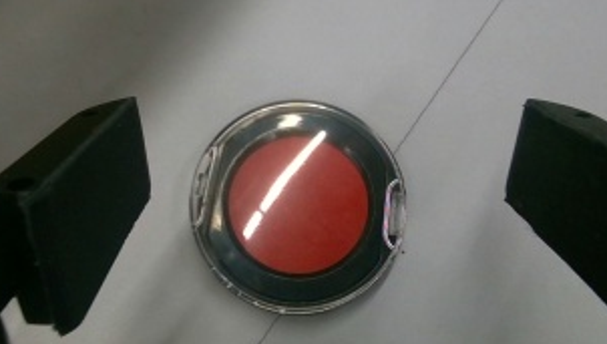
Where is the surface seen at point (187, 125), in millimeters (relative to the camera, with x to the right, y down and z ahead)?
(-37, -15, 139)

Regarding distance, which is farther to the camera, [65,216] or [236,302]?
[236,302]

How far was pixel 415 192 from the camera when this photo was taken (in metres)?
0.136

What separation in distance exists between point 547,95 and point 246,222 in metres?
0.109

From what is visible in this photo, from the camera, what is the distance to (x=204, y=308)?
124 millimetres

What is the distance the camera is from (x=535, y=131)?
3.42 inches

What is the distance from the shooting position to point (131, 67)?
0.474 ft

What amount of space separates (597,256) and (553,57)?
103 mm

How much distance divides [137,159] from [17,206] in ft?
0.105

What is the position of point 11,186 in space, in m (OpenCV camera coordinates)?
(-0.045, 0.002, 0.066)

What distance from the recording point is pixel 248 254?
0.121 meters

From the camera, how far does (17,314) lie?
12.1 cm

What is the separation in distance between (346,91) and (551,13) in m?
0.083

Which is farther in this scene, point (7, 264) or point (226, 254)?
point (226, 254)

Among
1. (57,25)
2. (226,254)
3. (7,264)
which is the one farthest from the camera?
(57,25)

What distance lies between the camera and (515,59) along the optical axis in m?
0.151

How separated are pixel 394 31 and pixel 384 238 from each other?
0.075 metres

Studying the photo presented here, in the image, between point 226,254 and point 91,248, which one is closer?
point 91,248

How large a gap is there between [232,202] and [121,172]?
4.2 centimetres

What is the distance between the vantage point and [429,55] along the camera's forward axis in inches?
5.91

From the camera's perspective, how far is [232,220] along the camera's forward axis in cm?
12.4

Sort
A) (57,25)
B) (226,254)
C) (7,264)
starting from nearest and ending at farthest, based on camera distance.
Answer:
(7,264) → (226,254) → (57,25)

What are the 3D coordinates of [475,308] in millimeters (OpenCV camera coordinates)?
(49, 39, 127)
